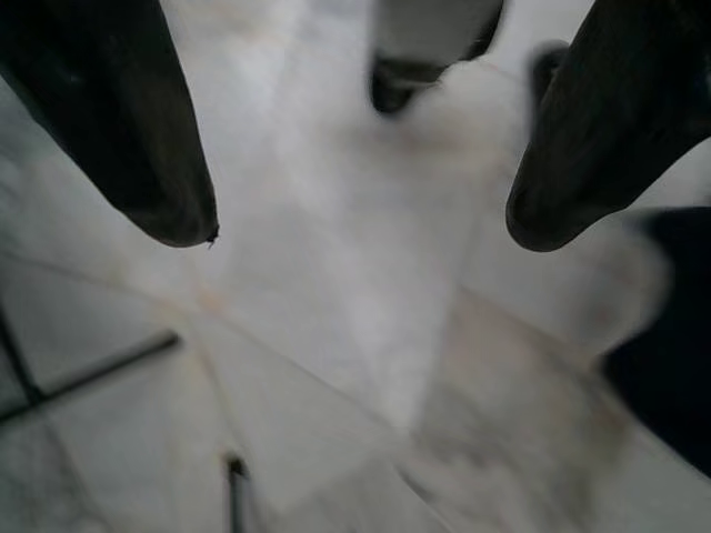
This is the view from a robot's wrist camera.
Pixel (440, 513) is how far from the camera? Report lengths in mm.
586

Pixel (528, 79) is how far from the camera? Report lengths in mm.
541

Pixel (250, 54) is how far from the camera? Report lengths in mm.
555

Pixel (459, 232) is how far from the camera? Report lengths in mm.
562

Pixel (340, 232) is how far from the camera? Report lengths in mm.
568

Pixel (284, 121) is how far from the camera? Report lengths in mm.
560

